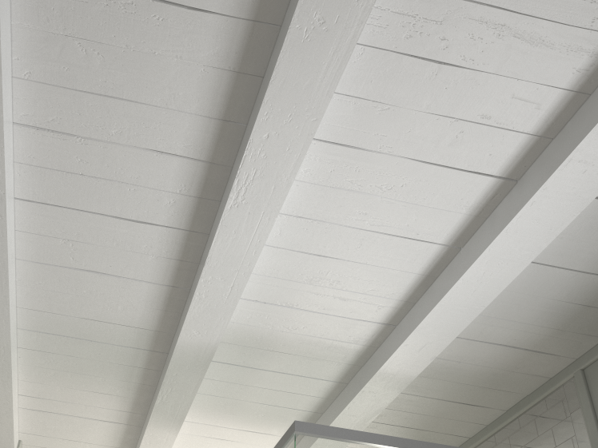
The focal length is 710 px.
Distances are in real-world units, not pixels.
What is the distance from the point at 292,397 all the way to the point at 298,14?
7.44 ft

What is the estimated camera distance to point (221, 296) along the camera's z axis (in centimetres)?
261

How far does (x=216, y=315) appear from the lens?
2707 millimetres

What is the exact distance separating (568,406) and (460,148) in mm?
1553

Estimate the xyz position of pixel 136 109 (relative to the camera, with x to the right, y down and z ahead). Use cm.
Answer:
(-47, -33, 200)

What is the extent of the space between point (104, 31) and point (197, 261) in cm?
104

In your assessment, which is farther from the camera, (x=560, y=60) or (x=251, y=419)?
(x=251, y=419)

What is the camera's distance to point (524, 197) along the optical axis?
220 cm

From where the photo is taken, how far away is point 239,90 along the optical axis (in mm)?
1952

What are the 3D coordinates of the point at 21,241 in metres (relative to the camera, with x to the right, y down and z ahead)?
(-1.02, 0.07, 2.50)

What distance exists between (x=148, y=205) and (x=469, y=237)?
1.09 meters

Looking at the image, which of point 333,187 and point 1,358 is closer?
point 333,187

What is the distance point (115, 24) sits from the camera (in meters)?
1.77

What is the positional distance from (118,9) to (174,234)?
3.07 ft

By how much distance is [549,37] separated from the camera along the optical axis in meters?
1.83

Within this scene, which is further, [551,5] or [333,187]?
[333,187]

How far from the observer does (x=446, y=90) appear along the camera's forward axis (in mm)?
1962

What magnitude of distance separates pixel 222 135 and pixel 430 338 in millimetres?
1254

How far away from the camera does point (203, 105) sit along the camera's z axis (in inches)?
78.4

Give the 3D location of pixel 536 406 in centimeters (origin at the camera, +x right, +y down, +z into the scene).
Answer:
(105, 82, 336)

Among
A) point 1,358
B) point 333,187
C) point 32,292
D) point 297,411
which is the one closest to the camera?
point 333,187

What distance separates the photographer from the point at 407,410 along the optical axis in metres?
3.57

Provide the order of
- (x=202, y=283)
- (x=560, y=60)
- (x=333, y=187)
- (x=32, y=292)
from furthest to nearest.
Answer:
1. (x=32, y=292)
2. (x=202, y=283)
3. (x=333, y=187)
4. (x=560, y=60)
